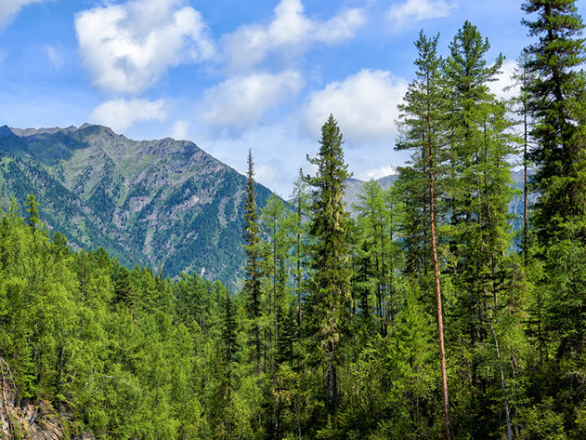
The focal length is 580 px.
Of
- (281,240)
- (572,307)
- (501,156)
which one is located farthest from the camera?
(281,240)

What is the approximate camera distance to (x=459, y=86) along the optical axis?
45.5m

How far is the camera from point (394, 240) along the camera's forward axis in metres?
57.7

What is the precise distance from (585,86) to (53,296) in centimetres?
5349

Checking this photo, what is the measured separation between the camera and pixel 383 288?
54883mm

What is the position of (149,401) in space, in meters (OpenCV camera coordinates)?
(-18.93, 23.87, 74.17)

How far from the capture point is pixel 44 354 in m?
60.8

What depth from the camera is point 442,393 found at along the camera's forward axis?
34.4 m

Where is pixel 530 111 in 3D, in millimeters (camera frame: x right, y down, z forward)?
(14097, -6433, 37232)

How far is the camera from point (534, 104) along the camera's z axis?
36.5m

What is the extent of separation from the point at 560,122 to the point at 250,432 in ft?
99.4

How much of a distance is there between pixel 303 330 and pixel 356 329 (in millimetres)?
4206

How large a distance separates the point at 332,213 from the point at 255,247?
15.2 m

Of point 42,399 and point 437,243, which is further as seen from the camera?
point 42,399

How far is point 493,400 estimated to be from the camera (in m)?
31.4

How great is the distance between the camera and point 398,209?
5289 centimetres

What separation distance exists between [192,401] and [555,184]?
57079 millimetres

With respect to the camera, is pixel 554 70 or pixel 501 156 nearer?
pixel 554 70

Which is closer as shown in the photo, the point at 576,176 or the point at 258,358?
the point at 576,176

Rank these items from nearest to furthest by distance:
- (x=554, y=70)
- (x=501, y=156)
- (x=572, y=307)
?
(x=572, y=307) < (x=554, y=70) < (x=501, y=156)

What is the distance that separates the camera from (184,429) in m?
77.2

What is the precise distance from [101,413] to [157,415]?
11.0 meters

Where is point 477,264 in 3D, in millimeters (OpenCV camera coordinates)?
(10491, 2612, 34759)
